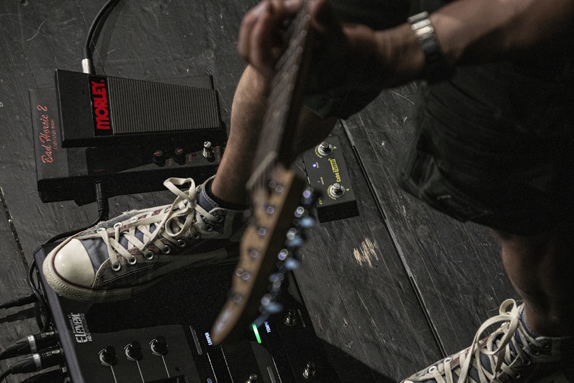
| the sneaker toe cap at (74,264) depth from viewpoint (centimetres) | 116 |
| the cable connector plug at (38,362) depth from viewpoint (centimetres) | 114 |
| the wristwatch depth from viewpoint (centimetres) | 87 |
